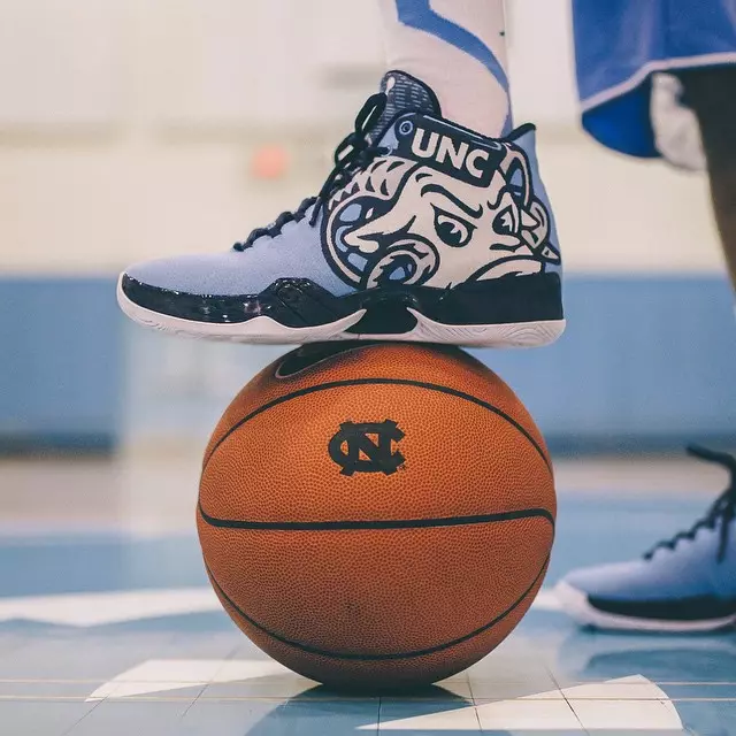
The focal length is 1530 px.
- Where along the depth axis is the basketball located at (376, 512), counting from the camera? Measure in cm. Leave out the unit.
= 100.1
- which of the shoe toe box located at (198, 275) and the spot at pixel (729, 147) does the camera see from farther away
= spot at pixel (729, 147)
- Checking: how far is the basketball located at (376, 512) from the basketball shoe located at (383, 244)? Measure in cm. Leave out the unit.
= 18.6
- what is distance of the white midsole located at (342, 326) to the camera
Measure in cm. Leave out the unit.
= 104.9
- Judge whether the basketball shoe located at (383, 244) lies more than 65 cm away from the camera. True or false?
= true
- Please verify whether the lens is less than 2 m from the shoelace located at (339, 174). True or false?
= true
